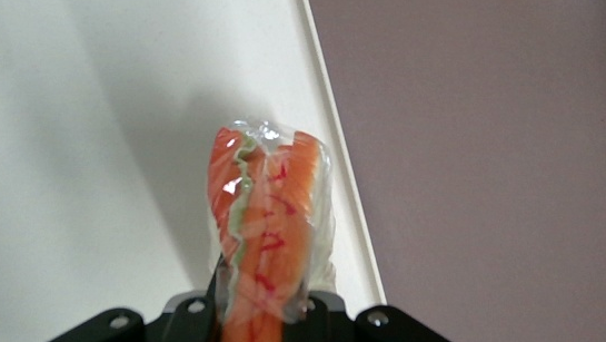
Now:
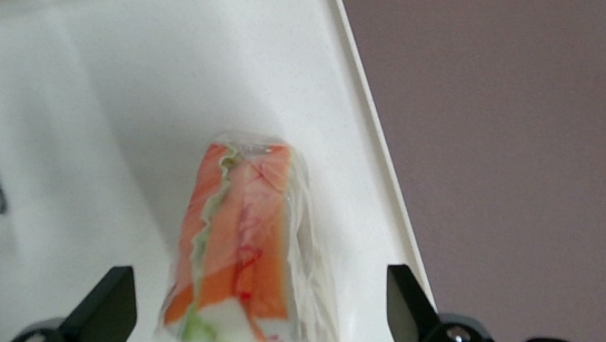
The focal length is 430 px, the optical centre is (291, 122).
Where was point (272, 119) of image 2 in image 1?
[214, 13]
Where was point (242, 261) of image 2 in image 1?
moved
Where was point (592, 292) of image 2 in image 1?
[502, 187]
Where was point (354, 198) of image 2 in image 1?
[288, 90]
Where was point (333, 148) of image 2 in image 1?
[270, 43]
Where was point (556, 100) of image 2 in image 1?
[482, 13]
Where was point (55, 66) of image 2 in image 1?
out of view
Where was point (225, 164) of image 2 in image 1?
moved
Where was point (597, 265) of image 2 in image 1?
[508, 164]
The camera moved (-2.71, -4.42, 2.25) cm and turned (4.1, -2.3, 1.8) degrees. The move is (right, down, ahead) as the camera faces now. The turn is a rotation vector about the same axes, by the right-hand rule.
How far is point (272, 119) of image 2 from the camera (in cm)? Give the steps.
In image 1: (214, 13)
Lens distortion: small
With the camera's turn undone = (214, 13) rotated by (-4.1, 2.3, -1.8) degrees = (230, 48)
Parallax in y = 48 − 119 = -71 px
Pixels from centre = 48 − 122 = -74 px
Depth = (focal length × move down − pixels from centre × move ahead) / parallax = (430 × (-4.42) − (-74) × 2.25) / (-71) = (-1900.6 − (-166.5)) / (-71) = -1734.1 / (-71) = 24.4 cm
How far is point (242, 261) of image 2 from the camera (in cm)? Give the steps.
In image 1: it moved, so can't triangulate
Depth by eye ≈ 14.3 cm
